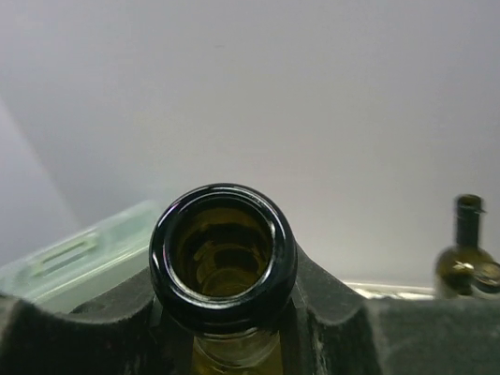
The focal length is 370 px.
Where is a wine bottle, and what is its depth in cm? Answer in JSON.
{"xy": [222, 259], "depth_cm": 12.0}
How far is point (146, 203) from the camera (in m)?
0.820
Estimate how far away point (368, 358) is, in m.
0.032
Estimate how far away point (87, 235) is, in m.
0.758
